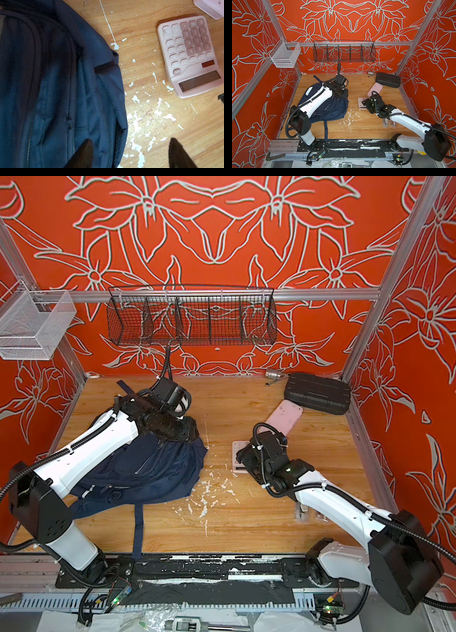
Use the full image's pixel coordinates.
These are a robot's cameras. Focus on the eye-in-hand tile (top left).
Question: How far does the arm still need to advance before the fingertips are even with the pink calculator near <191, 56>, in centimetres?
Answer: The gripper's remaining advance to be level with the pink calculator near <191, 56> is 21.0 cm.

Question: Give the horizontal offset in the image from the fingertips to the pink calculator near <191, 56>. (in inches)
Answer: The lateral offset of the pink calculator near <191, 56> from the gripper fingertips is 5.2 in to the right.

